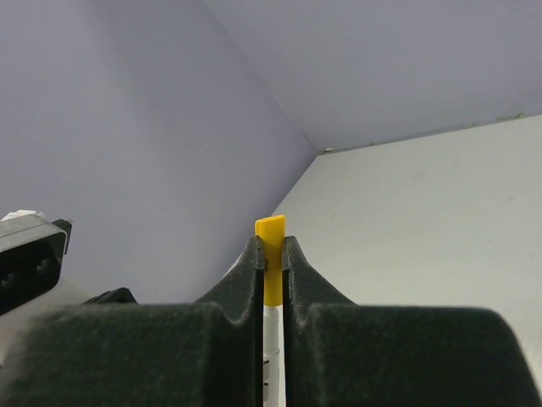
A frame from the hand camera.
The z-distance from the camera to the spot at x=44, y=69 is 24.3 inches.
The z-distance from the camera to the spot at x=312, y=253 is 24.4 inches.
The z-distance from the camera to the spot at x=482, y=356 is 1.2 inches.
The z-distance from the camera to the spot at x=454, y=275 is 15.6 inches.
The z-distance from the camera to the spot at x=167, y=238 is 29.7 inches.
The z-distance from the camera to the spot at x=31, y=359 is 1.2 inches.
